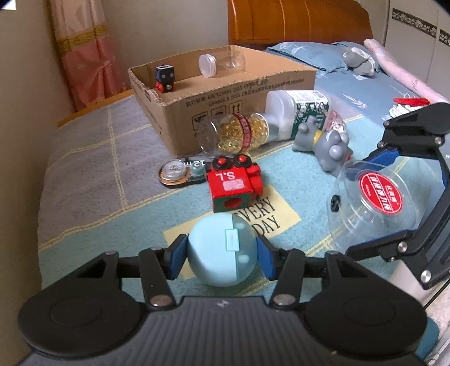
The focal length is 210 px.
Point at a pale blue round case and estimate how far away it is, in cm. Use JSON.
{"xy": [222, 248], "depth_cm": 13.7}
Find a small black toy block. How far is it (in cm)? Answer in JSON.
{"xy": [164, 79], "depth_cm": 33.4}
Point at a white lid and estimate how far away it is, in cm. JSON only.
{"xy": [207, 66], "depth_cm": 38.1}
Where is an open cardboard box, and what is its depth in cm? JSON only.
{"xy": [225, 96], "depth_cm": 21.9}
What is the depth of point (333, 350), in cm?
3.4
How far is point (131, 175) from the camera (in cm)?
23.3
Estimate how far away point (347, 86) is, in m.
0.727
